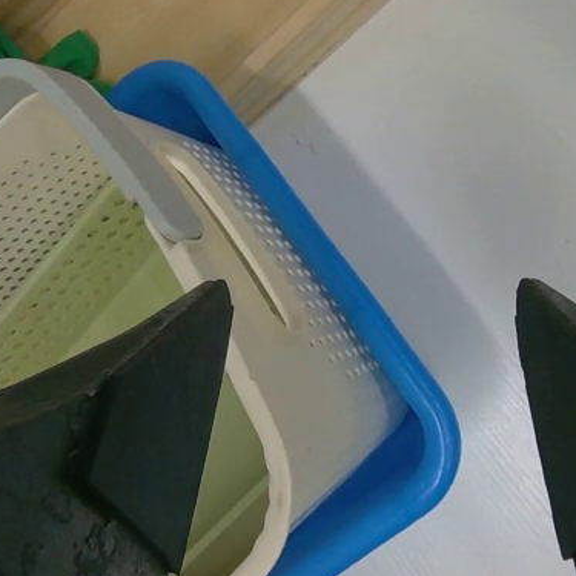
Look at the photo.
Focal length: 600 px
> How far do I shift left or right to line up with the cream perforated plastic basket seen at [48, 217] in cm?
left: 20.5 centimetres
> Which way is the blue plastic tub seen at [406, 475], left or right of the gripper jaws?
right
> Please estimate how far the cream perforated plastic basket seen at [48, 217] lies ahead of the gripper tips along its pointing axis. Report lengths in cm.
about 15.7 centimetres
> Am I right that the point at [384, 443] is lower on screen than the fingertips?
yes
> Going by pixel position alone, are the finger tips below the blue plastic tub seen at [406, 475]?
no
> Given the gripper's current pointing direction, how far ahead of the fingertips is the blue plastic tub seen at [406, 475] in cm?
about 1.3 centimetres
